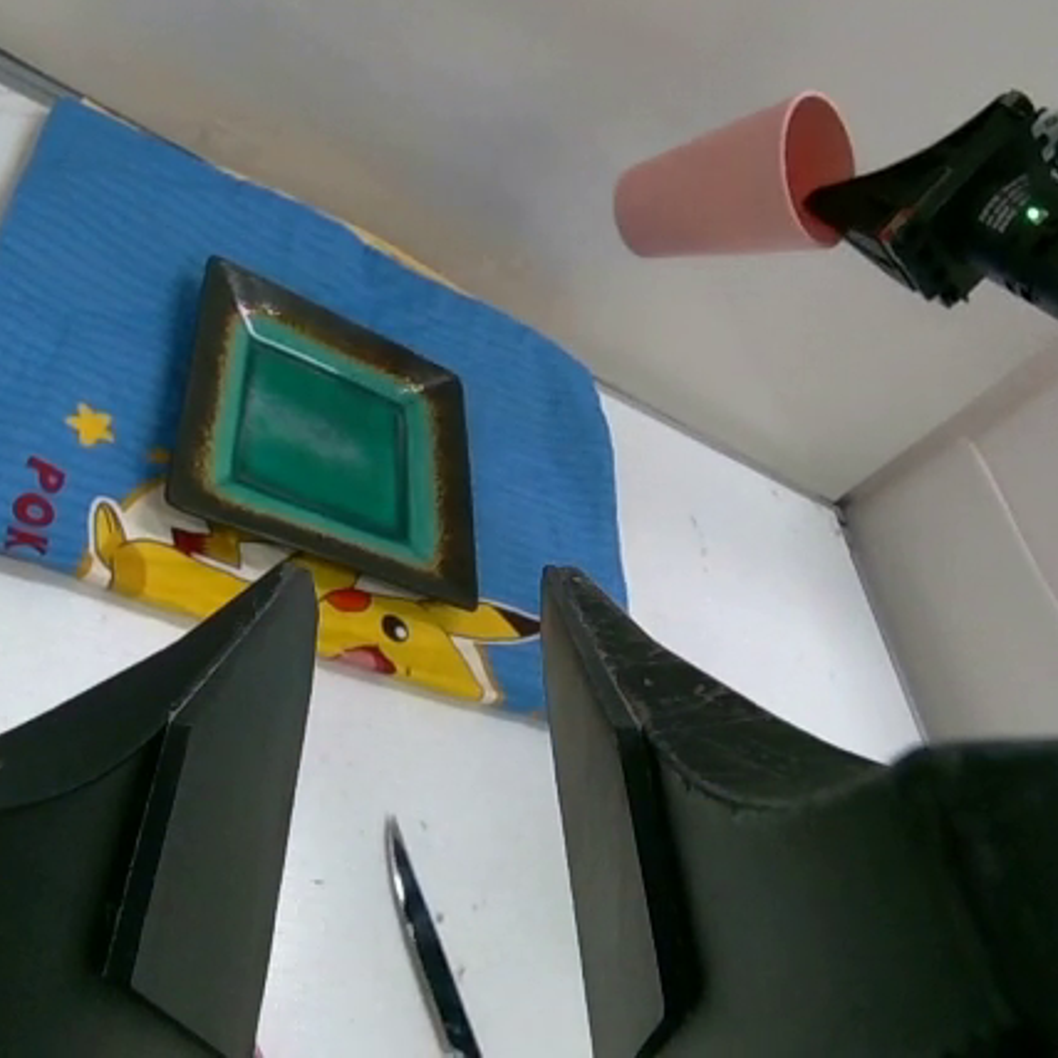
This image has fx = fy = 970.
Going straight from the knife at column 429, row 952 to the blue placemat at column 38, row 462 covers 31 centimeters.
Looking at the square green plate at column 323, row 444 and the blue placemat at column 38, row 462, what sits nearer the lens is the blue placemat.
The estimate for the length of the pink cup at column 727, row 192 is 14 centimeters.
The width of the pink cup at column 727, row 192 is 7 centimeters.
